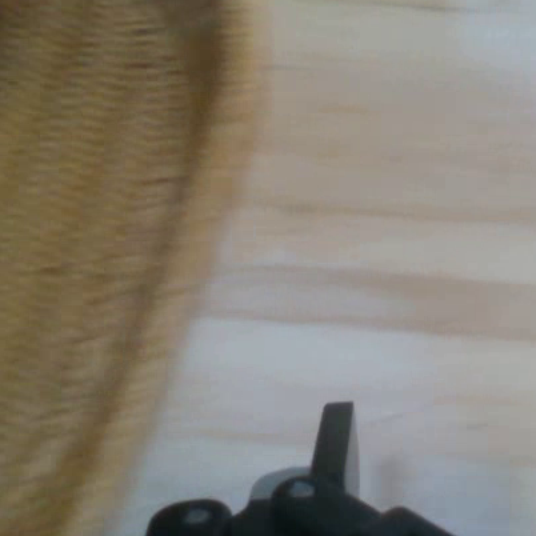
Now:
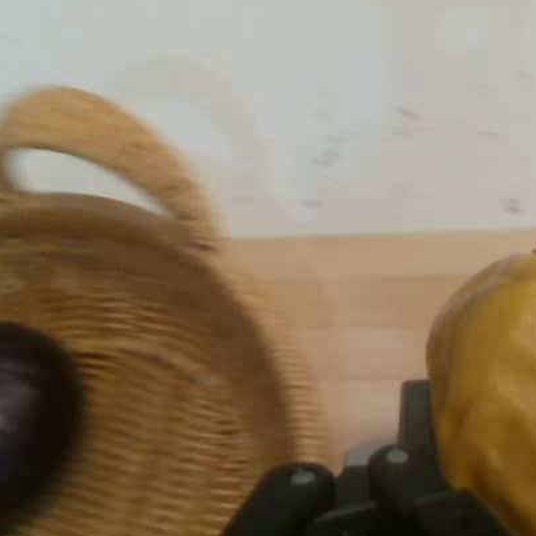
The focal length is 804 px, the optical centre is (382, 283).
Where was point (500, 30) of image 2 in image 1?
out of view
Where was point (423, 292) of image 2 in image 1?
out of view
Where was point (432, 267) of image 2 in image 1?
out of view
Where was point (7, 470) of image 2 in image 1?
out of view
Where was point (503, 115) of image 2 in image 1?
out of view
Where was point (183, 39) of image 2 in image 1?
out of view
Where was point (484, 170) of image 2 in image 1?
out of view
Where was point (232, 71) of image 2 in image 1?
out of view
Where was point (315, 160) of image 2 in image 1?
out of view
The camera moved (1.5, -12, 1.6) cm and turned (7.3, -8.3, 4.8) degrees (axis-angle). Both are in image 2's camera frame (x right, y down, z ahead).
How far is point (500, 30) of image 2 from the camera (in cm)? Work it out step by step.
In image 1: out of view, so can't triangulate
Depth by eye ≈ 39.5 cm
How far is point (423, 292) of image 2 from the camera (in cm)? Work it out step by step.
In image 1: out of view, so can't triangulate
Depth by eye ≈ 35.0 cm
